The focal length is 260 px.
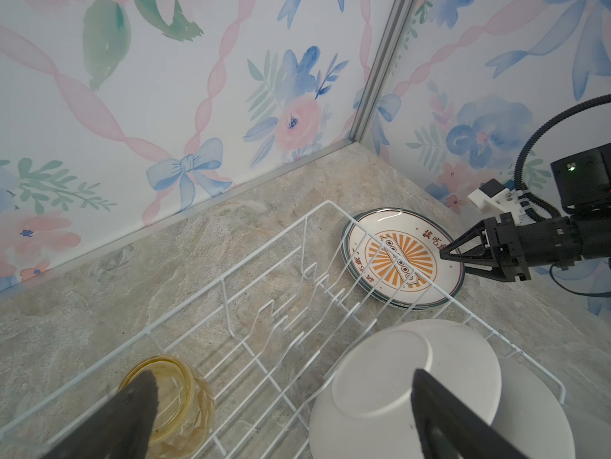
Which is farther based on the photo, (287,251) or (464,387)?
(287,251)

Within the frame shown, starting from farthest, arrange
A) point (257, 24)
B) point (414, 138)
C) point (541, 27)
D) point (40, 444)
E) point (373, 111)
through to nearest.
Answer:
point (373, 111) > point (414, 138) > point (541, 27) > point (257, 24) > point (40, 444)

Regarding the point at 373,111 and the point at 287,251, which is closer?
the point at 287,251

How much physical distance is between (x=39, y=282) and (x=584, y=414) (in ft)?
2.658

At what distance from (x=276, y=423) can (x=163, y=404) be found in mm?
155

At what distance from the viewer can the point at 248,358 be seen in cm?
34.1

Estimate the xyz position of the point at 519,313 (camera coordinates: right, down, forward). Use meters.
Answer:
(0.377, 0.140, 0.491)

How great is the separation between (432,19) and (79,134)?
67.4 cm

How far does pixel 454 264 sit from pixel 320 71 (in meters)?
0.438

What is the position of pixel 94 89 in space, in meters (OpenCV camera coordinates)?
(-0.254, -0.158, 0.293)

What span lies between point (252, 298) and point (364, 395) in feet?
0.683

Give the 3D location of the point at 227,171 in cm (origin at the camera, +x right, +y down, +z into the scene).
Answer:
(-16.3, -11.1, 52.2)

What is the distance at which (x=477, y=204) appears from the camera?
0.457 metres

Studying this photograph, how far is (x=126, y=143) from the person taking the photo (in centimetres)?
35.1

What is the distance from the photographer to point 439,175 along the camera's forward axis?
683mm

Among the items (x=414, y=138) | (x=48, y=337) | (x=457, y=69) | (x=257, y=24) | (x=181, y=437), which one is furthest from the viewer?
(x=414, y=138)

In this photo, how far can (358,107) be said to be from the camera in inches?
28.94

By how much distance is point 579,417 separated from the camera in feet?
1.302

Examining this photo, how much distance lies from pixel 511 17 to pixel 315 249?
1.671 feet

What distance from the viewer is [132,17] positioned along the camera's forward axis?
284 mm

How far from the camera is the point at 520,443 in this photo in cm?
20.3

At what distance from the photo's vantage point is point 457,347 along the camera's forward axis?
24.9 cm

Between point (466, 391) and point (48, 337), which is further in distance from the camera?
point (48, 337)
